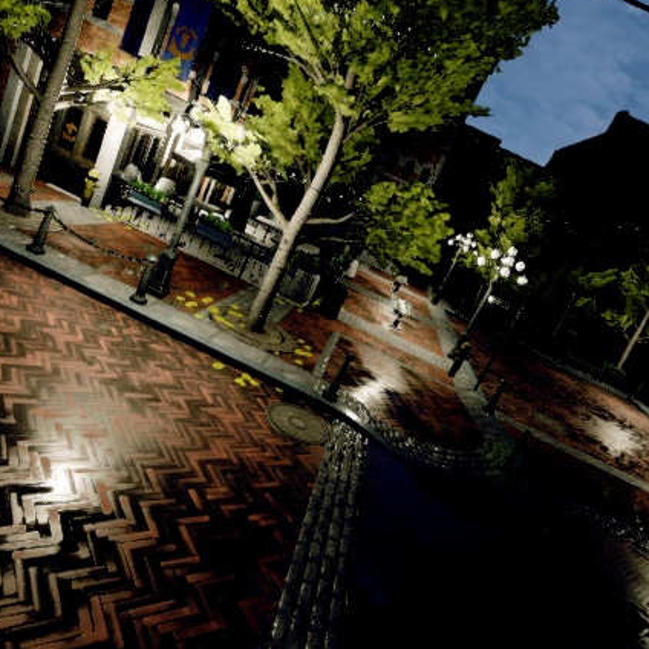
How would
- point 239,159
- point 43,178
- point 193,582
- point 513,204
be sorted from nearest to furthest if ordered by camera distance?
point 193,582 < point 239,159 < point 43,178 < point 513,204

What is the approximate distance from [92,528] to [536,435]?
10468 millimetres

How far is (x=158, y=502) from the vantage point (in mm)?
4785

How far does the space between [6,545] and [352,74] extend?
7.32 m

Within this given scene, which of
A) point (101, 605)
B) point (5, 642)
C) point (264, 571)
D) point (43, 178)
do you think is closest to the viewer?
point (5, 642)

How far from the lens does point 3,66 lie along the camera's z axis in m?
12.5

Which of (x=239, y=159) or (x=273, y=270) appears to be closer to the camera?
(x=239, y=159)

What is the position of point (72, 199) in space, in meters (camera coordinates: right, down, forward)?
(-6.56, -3.27, 12.77)

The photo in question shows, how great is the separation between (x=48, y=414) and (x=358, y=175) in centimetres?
670

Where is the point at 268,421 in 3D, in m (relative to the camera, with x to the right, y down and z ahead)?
(-0.79, 1.37, 7.04)

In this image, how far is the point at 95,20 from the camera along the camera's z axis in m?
11.8

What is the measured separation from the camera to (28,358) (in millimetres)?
5962

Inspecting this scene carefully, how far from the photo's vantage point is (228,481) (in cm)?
551

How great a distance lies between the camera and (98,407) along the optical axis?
5.70m

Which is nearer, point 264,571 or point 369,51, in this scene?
point 264,571

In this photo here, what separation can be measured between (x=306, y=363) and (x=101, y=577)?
581cm

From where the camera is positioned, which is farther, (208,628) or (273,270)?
(273,270)

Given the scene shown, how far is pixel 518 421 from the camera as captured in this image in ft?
40.2

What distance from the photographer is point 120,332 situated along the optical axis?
7552 mm

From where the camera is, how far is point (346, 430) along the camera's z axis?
7810 millimetres

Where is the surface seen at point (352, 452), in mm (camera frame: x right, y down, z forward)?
(419, 1872, 7272)

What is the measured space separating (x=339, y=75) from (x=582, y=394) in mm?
17519

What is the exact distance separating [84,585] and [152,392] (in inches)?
116
